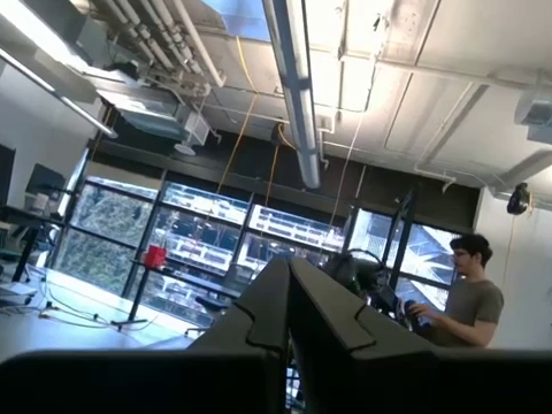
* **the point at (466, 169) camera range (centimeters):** 439
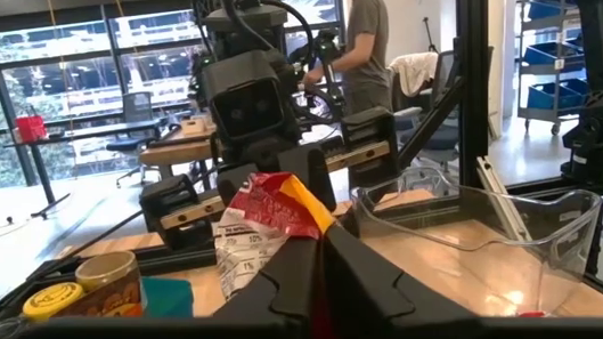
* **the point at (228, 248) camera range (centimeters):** 11
